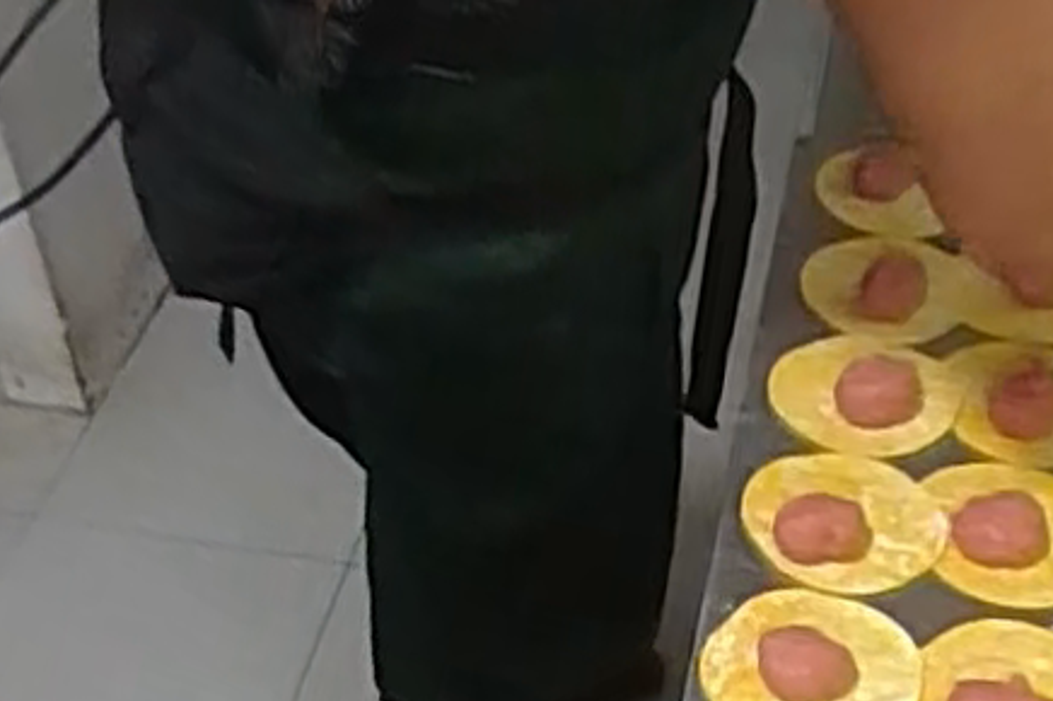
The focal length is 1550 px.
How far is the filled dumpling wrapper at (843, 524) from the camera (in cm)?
69.1
